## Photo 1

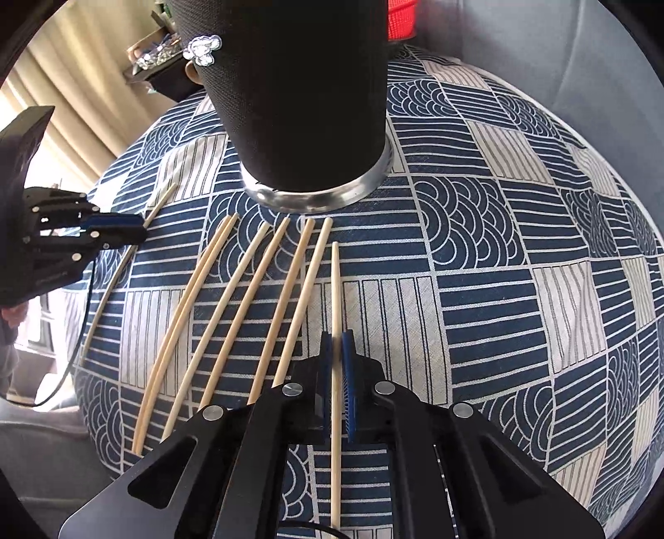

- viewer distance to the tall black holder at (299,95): 9 centimetres
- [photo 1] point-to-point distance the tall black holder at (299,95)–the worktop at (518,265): 16 centimetres
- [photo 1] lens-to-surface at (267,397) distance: 7 centimetres
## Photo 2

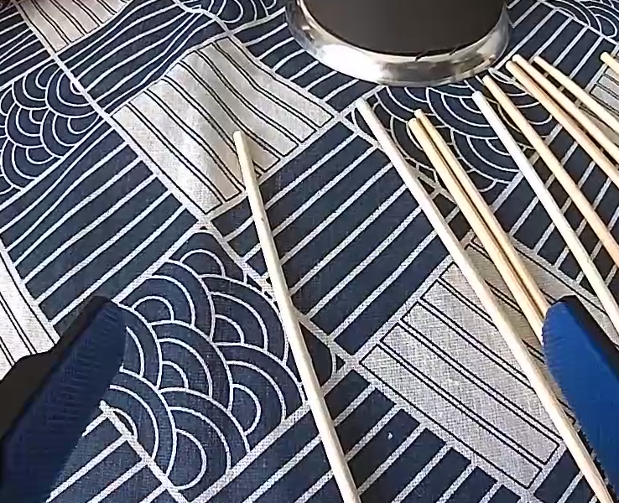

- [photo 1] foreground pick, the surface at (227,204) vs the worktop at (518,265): the worktop at (518,265)
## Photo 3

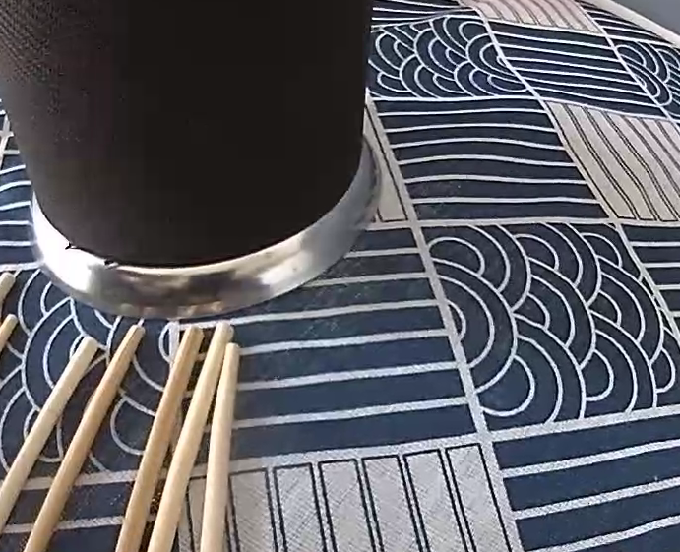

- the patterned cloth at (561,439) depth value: 14 centimetres
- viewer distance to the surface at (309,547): 12 centimetres
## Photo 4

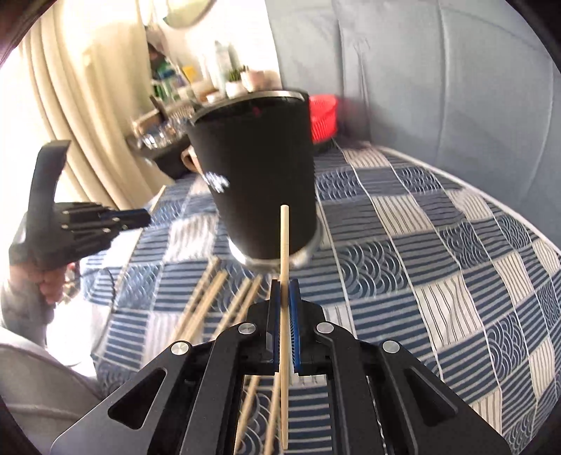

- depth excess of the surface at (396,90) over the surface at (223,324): 8 centimetres
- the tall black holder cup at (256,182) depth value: 16 centimetres
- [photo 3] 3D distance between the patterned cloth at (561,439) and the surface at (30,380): 14 centimetres
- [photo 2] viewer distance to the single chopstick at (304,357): 17 centimetres
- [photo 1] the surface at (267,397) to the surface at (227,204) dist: 14 centimetres
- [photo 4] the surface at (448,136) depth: 25 centimetres
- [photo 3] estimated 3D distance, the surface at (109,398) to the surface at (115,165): 6 centimetres
